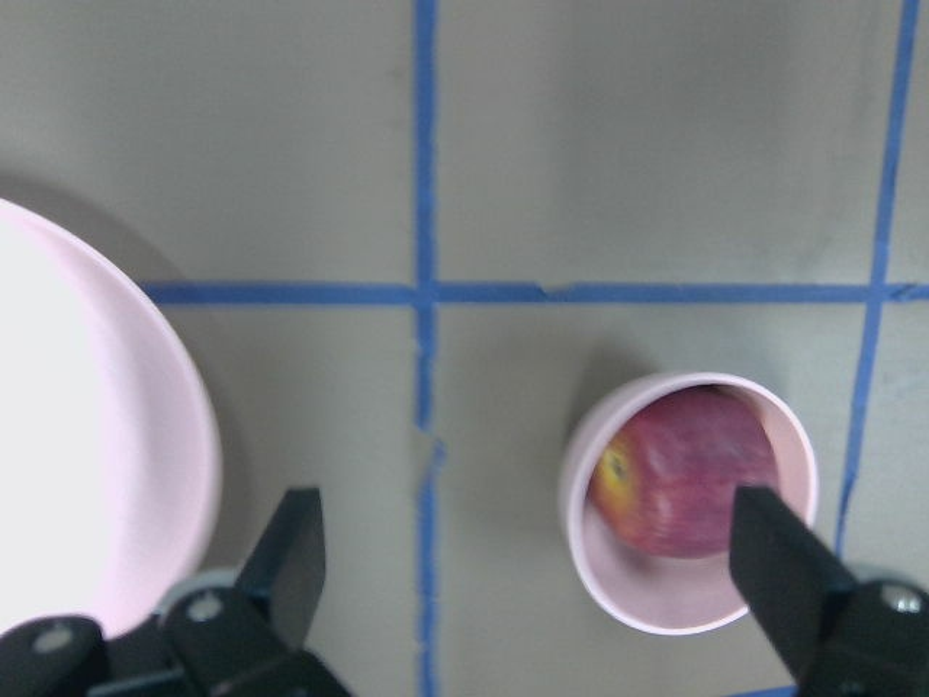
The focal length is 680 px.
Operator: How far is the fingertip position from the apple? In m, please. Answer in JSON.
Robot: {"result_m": 0.136}
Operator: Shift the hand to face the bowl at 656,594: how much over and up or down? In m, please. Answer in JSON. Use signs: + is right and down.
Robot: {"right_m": 0.067, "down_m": 0.103}
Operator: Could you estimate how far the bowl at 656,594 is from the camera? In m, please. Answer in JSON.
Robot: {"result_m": 0.308}
